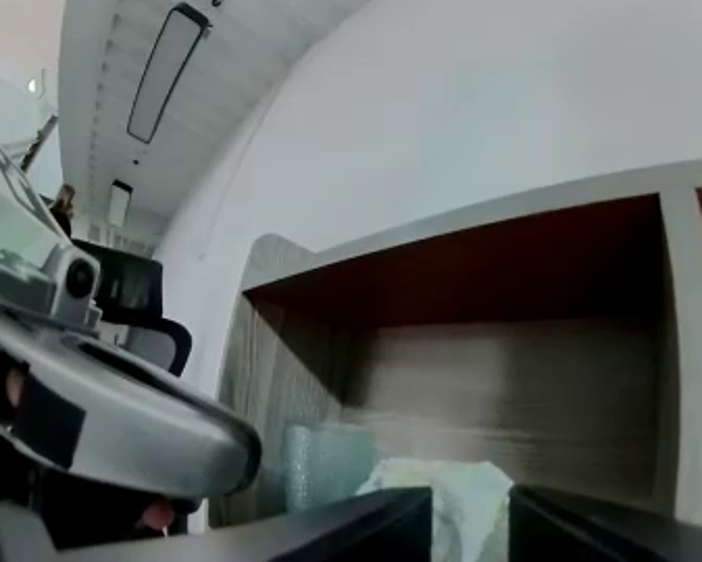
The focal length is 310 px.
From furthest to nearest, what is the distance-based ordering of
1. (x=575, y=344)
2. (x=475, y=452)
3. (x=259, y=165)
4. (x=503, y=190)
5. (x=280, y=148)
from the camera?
1. (x=259, y=165)
2. (x=280, y=148)
3. (x=503, y=190)
4. (x=475, y=452)
5. (x=575, y=344)

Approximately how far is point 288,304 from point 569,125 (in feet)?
1.051

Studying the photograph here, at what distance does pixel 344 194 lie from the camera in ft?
1.687

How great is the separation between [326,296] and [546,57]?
391mm

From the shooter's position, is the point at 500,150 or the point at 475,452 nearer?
the point at 475,452

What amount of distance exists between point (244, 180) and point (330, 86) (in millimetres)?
449

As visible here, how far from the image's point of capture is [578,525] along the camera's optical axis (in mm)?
50

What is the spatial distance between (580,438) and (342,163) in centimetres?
55.3

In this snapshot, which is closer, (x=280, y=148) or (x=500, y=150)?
(x=500, y=150)

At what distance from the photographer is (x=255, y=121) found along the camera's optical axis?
5.503ft

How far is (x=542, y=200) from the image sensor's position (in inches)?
3.88

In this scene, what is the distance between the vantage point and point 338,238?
0.473 meters

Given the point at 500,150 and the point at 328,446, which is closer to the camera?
the point at 328,446

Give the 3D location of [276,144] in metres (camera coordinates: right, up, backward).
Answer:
(-0.251, 0.431, -1.034)

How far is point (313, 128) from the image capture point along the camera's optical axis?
2.661 feet

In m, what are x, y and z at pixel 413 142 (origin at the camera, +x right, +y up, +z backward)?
(0.078, 0.196, -0.431)

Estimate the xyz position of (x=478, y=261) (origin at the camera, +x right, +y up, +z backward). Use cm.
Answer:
(6.0, 1.1, -14.5)

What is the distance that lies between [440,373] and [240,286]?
0.195m

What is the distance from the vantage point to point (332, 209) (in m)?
0.526

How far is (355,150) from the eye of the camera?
56.0cm

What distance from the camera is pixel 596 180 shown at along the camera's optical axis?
0.084 m

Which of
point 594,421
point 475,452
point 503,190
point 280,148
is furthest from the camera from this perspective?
point 280,148

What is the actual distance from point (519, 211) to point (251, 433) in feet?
0.410
